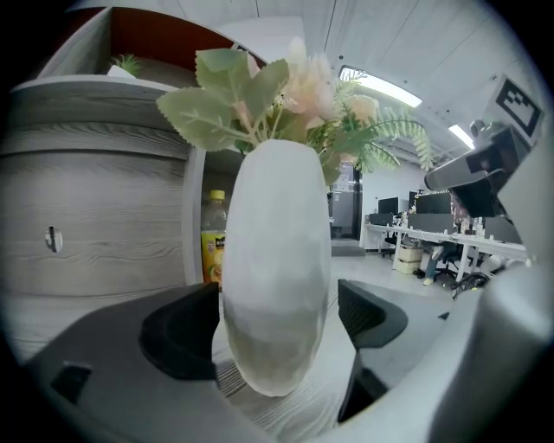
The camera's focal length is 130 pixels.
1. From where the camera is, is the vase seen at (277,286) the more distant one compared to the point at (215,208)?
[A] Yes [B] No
[B] No
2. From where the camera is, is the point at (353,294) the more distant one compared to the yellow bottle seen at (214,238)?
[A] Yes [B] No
[B] No
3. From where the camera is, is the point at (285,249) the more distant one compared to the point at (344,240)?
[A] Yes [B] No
[B] No
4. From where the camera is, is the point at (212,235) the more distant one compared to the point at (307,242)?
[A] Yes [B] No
[A] Yes
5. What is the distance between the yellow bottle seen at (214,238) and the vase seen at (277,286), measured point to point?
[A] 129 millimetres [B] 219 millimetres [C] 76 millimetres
[B] 219 millimetres
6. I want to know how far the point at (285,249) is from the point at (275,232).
10 millimetres
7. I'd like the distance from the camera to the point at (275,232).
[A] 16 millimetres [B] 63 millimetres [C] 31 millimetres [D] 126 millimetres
[B] 63 millimetres
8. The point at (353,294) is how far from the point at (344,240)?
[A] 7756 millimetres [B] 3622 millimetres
[B] 3622 millimetres
